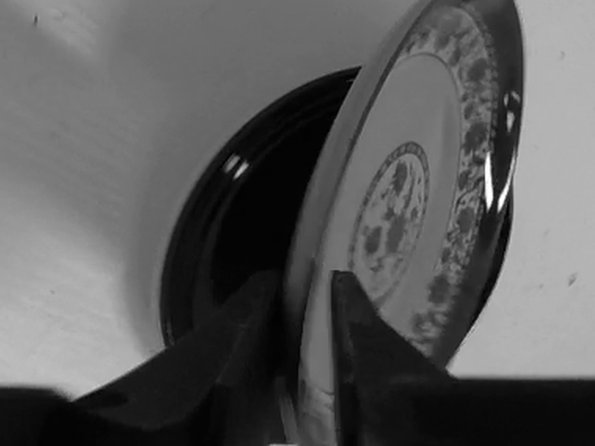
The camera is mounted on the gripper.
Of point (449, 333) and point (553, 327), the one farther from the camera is point (553, 327).
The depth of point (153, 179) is 19.1 cm.
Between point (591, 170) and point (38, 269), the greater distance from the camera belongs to point (591, 170).
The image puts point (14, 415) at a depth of 3.3 cm.
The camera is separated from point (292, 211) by 19.0 cm.
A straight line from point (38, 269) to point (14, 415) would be 16.3 cm long.
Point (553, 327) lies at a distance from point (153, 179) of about 24.6 cm.
